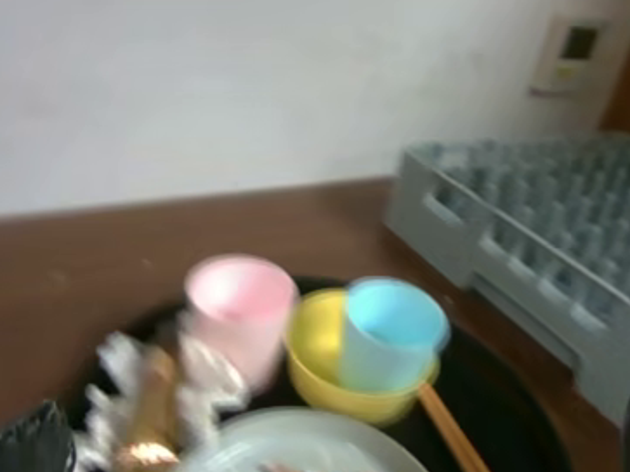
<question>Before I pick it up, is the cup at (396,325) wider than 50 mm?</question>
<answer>yes</answer>
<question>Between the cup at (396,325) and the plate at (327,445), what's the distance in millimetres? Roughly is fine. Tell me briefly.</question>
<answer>~103 mm</answer>
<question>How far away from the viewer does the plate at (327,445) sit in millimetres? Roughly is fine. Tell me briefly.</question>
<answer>Somewhere near 410 mm.</answer>
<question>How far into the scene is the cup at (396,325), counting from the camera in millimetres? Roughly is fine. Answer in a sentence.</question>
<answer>That's 443 mm.</answer>
